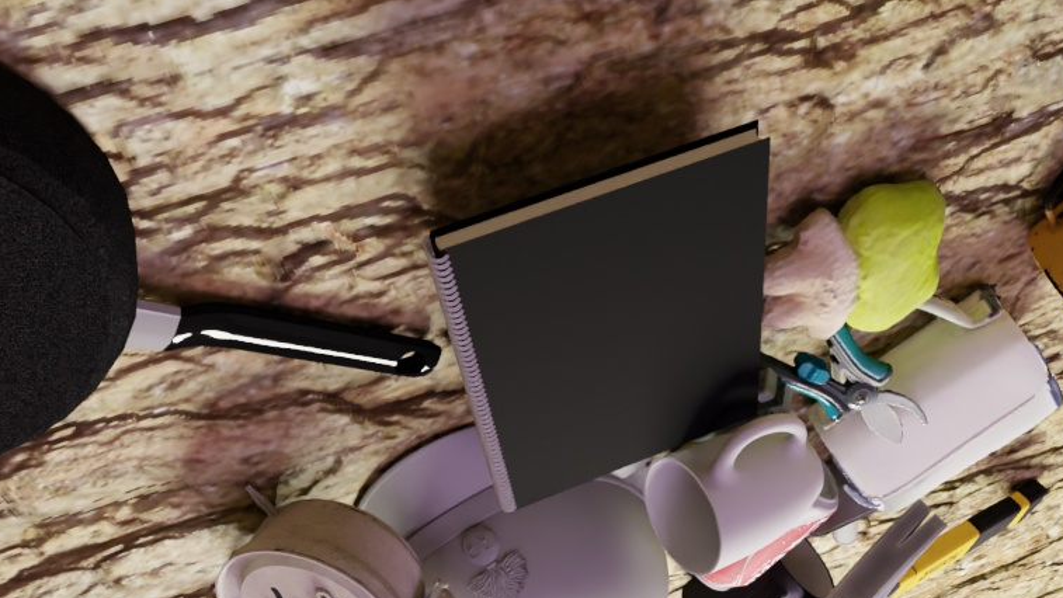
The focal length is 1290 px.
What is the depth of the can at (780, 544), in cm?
87.3
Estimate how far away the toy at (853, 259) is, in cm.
69.5
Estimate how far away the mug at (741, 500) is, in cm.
73.2
